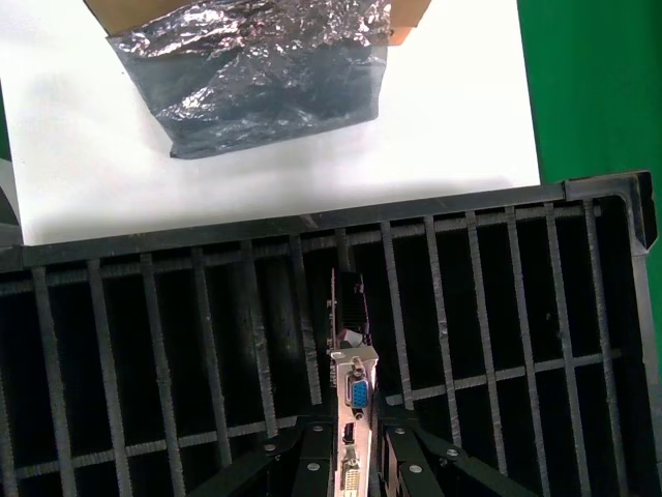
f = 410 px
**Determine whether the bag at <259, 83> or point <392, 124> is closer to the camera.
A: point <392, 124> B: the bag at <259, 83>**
B

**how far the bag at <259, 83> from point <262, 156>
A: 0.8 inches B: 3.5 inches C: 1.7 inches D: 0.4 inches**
B

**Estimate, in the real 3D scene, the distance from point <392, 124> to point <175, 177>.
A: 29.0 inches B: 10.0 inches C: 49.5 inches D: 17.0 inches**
B

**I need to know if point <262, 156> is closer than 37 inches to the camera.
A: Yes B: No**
A

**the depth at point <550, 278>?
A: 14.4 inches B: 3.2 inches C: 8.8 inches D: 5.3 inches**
A

